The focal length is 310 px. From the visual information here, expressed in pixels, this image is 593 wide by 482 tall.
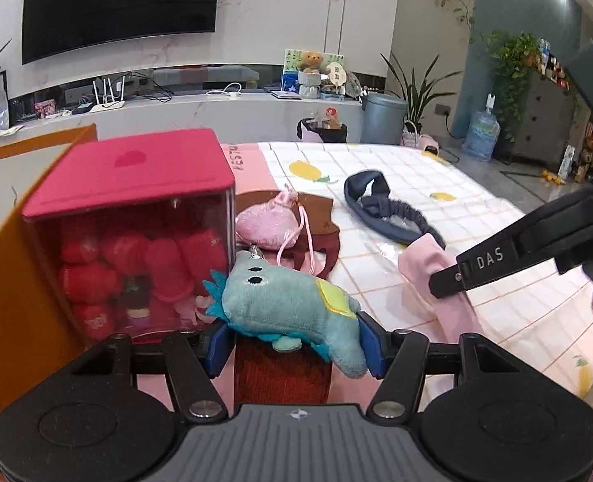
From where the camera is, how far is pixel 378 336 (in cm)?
11.3

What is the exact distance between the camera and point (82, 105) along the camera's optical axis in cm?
133.6

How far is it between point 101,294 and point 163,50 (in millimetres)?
1768

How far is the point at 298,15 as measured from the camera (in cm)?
149.6

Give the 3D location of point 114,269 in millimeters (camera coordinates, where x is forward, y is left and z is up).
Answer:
(158, 104, -16)

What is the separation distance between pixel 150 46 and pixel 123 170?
1.739 m

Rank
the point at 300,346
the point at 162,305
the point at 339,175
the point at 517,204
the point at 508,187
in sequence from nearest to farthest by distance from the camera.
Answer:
1. the point at 300,346
2. the point at 162,305
3. the point at 339,175
4. the point at 517,204
5. the point at 508,187

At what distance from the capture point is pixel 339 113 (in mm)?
1678

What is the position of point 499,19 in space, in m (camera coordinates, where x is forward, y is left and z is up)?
(1.677, -1.666, 1.830)

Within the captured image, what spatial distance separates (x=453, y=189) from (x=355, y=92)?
1.544 meters

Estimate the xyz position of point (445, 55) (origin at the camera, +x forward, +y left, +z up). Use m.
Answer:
(1.857, -1.111, 1.386)

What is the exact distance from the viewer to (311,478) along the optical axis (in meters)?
0.042

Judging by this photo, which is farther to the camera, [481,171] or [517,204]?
[481,171]

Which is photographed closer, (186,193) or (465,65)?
(186,193)

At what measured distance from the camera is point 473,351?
0.266 ft

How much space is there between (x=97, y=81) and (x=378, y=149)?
1646mm

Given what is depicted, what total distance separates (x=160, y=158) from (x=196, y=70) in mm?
1736

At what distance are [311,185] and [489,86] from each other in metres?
2.613

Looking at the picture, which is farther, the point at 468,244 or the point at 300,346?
the point at 468,244

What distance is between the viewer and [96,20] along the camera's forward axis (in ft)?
3.586

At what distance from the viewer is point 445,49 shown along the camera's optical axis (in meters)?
1.824

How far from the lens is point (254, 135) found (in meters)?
1.618

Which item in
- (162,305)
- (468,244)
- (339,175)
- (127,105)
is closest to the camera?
(162,305)
